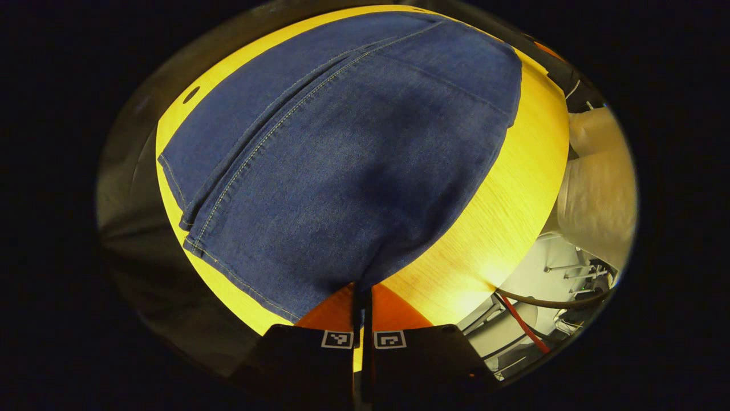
I need the actual distance from the table at pixel (502, 205) to the jeans at pixel (342, 160), not the on-screen one. Answer in millimeters. 143
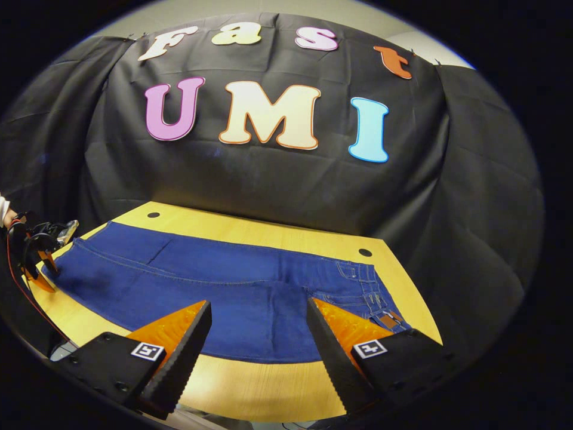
I need the actual distance from the waist at pixel (370, 287) to the surface at (129, 183), not the on-screen one. Answer in millimeters. 923
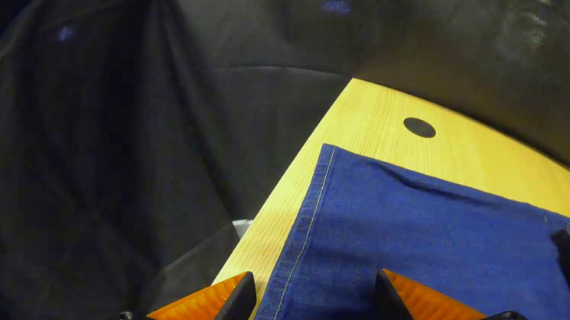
I need the actual distance from the dark blue denim jeans at pixel (425, 243) to the surface at (411, 190), not the on-screen one. Answer in millimeters. 67
